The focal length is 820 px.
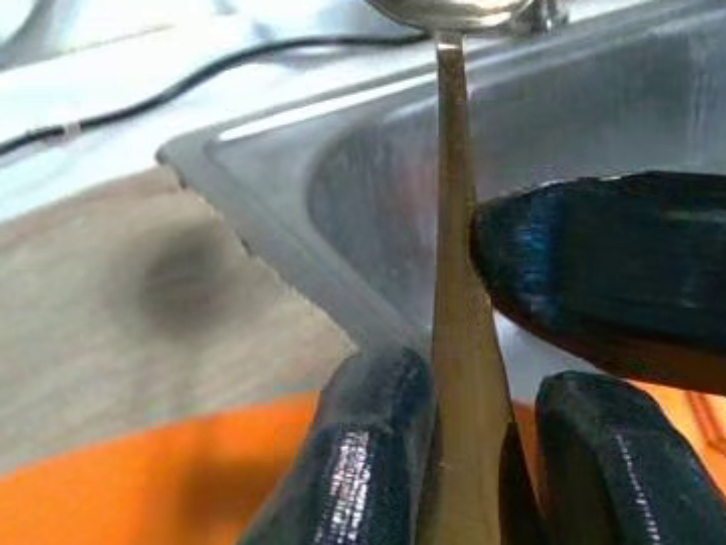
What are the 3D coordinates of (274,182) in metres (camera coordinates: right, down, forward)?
(-0.040, -0.042, 0.390)

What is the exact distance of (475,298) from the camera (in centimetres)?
12.6

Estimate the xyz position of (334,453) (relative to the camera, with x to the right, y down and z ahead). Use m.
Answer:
(-0.002, 0.017, 0.075)

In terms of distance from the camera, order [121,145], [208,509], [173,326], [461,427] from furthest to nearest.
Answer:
[121,145] → [173,326] → [208,509] → [461,427]

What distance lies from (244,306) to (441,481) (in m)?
0.20

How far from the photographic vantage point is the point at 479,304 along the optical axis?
0.12m

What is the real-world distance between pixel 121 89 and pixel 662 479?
450 millimetres

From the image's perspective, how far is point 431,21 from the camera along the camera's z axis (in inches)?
7.13

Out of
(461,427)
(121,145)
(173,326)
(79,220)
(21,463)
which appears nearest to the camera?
(461,427)

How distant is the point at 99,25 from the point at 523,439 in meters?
0.43

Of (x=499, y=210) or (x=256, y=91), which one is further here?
(x=256, y=91)

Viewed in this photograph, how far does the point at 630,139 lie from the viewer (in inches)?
21.32

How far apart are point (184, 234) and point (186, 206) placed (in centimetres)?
2.4

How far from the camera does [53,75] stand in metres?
0.46

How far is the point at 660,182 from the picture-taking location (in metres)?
0.11

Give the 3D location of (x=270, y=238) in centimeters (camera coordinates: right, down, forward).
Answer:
(-3.7, -1.3, 33.9)

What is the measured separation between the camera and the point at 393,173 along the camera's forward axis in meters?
0.45

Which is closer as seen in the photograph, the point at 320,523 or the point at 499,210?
the point at 320,523

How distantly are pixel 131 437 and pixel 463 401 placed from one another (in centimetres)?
14.1

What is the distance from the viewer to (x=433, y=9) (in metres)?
0.18

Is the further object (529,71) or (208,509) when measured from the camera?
(529,71)

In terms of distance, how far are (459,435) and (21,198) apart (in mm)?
344

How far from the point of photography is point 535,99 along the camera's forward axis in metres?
0.49
